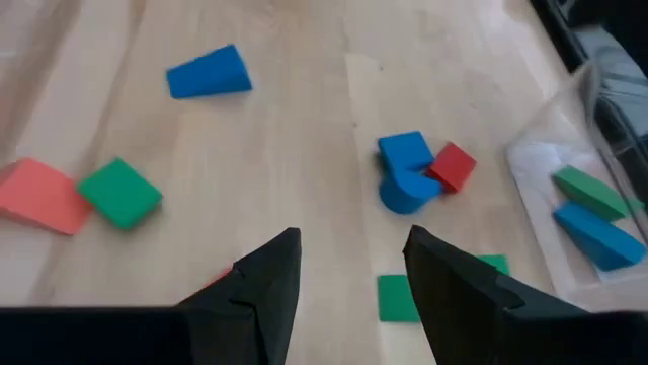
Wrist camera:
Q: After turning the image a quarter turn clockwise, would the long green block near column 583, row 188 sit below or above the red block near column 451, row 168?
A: Below
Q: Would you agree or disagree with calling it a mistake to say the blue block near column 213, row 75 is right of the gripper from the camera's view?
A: Agree
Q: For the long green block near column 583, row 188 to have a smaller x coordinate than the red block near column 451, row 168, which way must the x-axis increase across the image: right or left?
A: Left
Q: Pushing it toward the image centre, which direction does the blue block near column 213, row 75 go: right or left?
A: Right
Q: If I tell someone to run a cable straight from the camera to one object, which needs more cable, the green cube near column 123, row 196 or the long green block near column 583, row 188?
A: The long green block
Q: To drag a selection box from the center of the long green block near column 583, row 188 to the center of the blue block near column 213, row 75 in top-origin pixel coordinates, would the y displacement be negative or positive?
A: Negative
